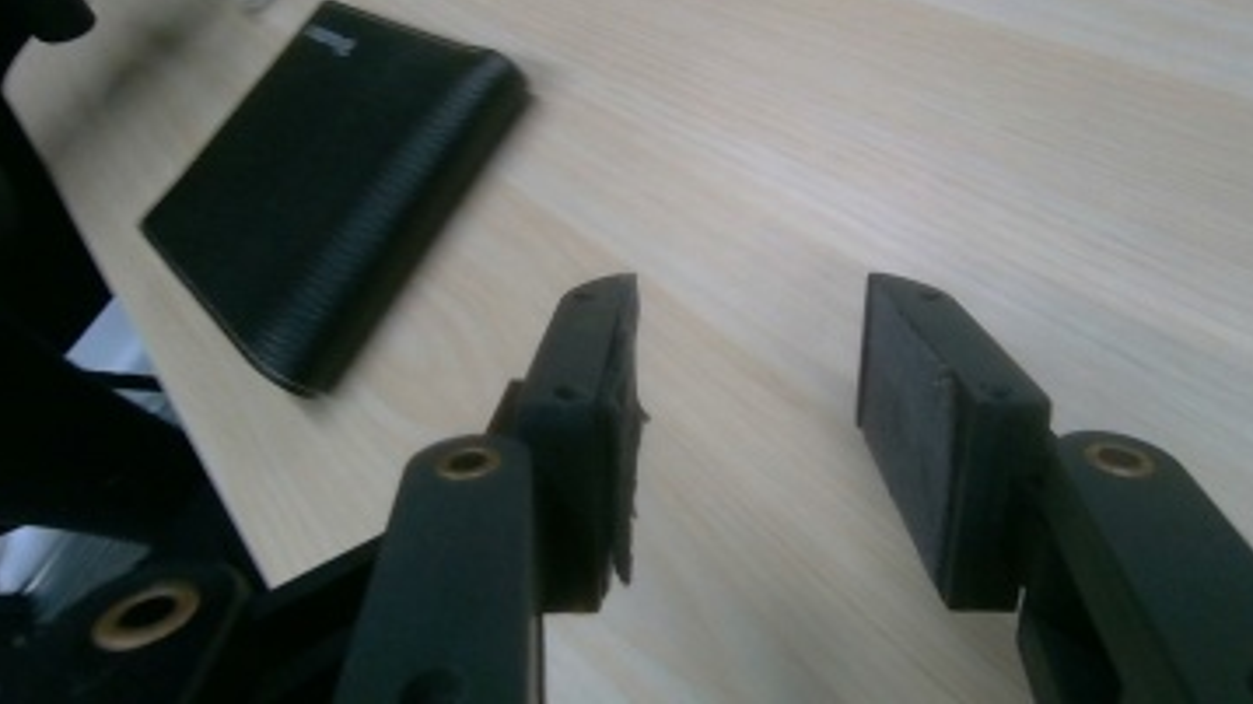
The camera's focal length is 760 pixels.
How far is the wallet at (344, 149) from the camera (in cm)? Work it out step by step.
True span ≈ 9.8 cm
Opposite edges: (224, 326), (425, 31)
Span in pixels = sqrt((425 - 224)^2 + (326 - 31)^2) = 357 px
Depth = focal length * true span / span in pixels = 760 * 9.8 / 357 = 20.9 cm
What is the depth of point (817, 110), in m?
0.164
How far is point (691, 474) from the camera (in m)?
0.147
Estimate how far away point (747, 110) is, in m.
0.173
